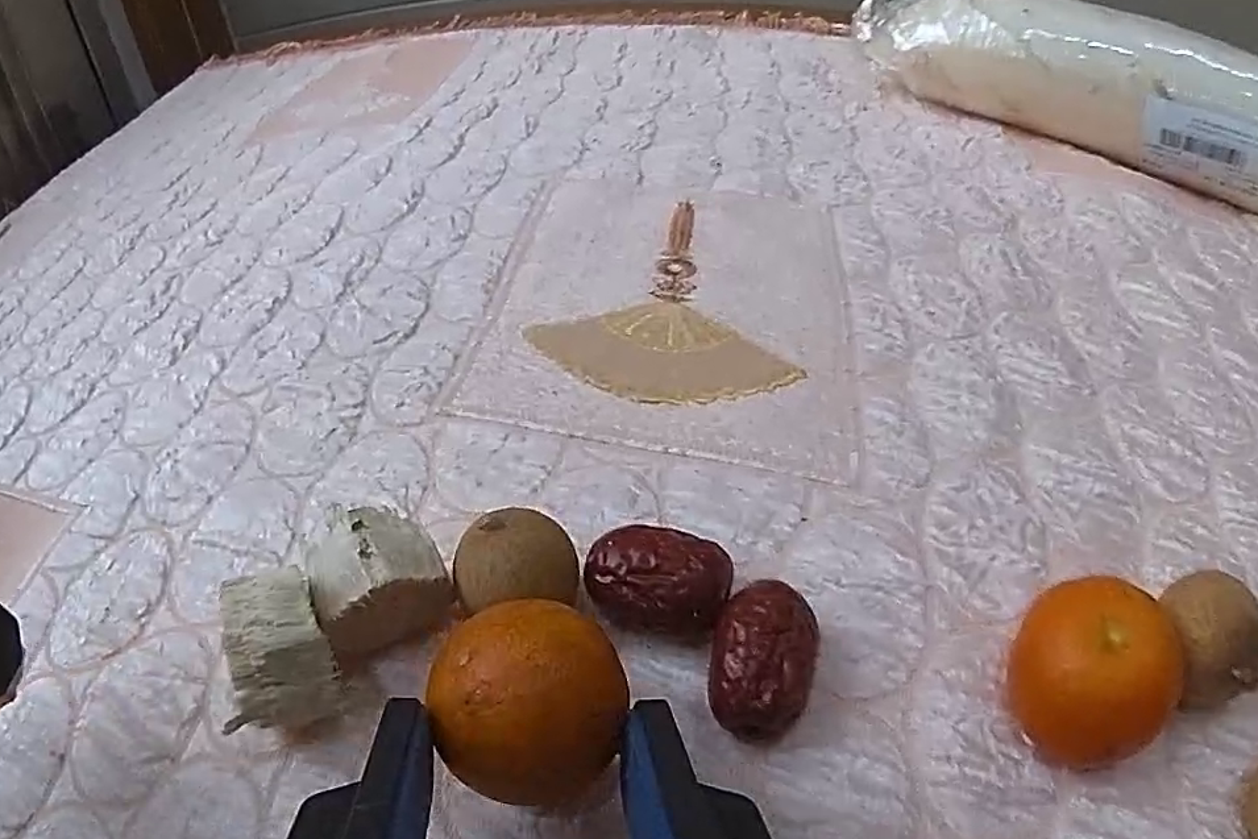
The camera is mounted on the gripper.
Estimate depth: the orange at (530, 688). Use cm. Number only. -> 11.3
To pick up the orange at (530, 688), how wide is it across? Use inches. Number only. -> 1.2
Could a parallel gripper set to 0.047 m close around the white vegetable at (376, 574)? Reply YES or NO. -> YES
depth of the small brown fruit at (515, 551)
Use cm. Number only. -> 14.8
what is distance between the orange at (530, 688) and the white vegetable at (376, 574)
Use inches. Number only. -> 1.7
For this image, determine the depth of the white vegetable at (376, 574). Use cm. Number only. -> 14.4
